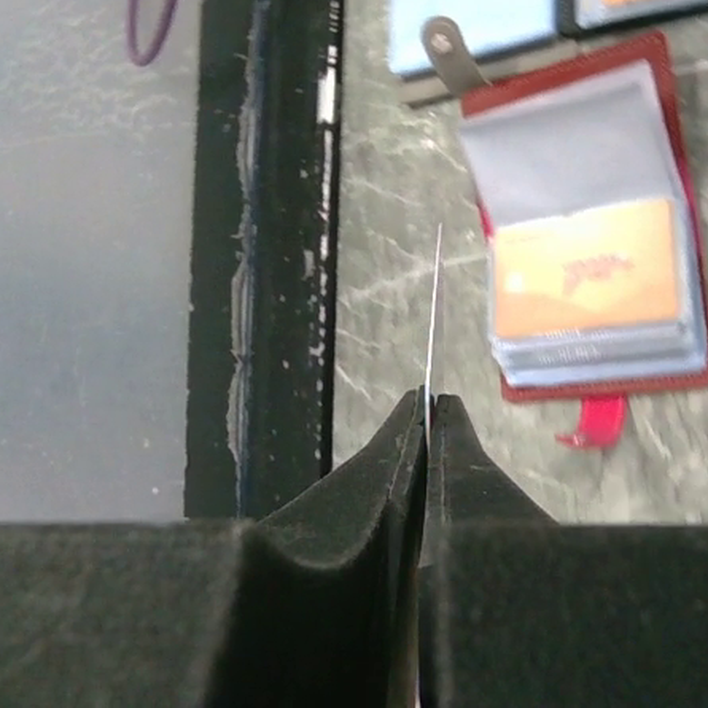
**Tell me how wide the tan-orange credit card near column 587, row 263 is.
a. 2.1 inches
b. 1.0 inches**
a

